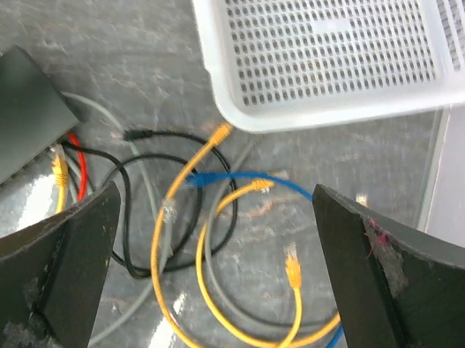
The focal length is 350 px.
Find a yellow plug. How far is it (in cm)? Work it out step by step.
Location: (291, 262)
Edge pixels: (290, 245), (296, 288)
Size in pixels = sqrt((296 - 290)^2 + (288 - 245)^2) = 43 px
Physical size: about 4.6 cm
Distance from the camera = focal length * physical size / size in pixels = 350 * 4.6 / 43 = 37.4 cm
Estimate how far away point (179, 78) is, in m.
0.403
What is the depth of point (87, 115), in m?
0.386
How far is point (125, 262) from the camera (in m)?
0.355
